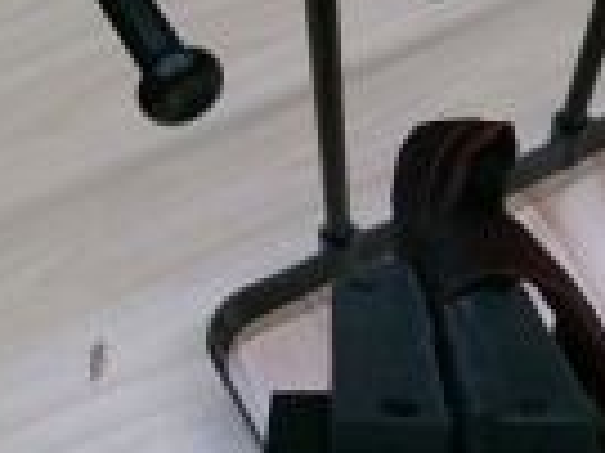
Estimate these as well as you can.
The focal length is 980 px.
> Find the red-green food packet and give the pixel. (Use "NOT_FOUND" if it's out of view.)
NOT_FOUND
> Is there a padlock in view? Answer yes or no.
no
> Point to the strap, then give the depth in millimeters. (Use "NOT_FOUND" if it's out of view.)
<459, 195>, 146 mm
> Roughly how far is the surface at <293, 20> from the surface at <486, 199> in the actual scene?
Measured point to point, the surface at <293, 20> and the surface at <486, 199> are 278 mm apart.
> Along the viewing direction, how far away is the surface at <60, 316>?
In this image, the depth of the surface at <60, 316> is roughly 347 mm.
